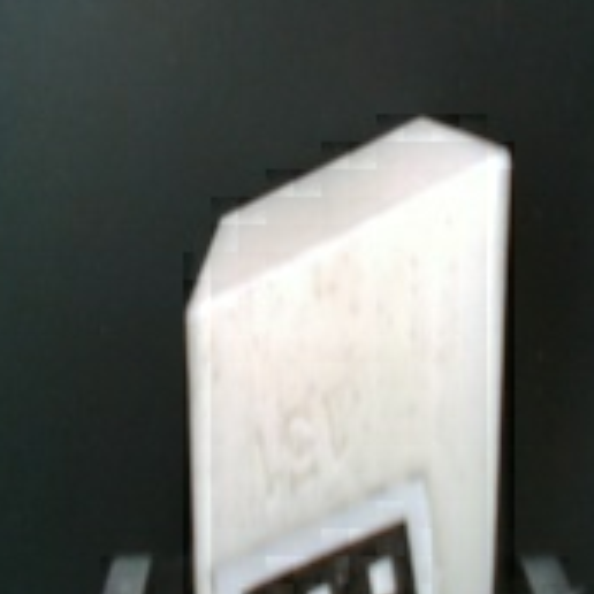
Estimate the camera's range to pixel (523, 405). -> 9.5 cm.
pixel (88, 271) further than 18 cm from cam
Reply YES or NO. -> NO.
At what distance from the camera does pixel (181, 195) appear? -> 9.9 cm.
How far does the camera sit from pixel (74, 46)? -> 9.8 cm.
Give me the depth of pixel (98, 1). -> 9.6 cm.
